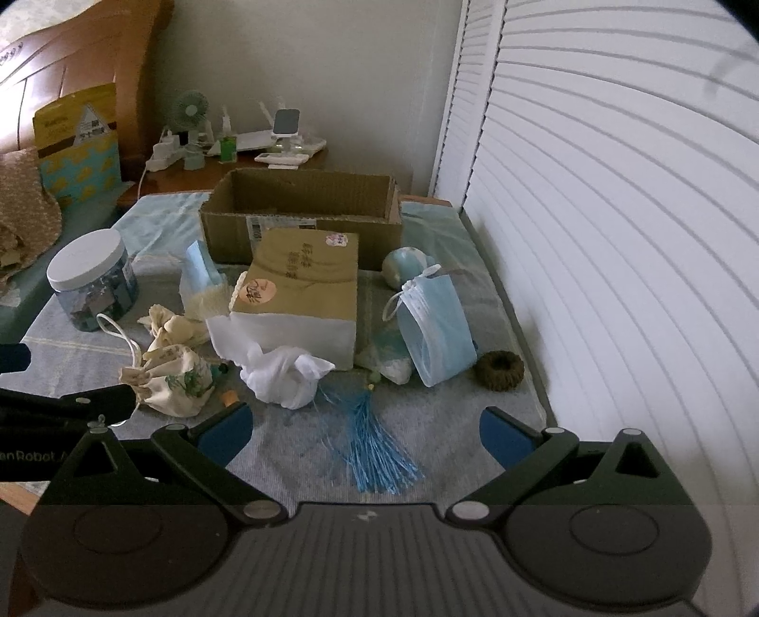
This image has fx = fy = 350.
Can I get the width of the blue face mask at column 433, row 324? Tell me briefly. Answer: 0.055 m or so.
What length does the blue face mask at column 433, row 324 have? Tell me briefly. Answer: Estimated 0.085 m.
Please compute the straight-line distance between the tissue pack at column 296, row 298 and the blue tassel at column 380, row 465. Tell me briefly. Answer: It's about 0.135 m.
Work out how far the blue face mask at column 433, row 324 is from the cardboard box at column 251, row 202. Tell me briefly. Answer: My estimate is 0.335 m.
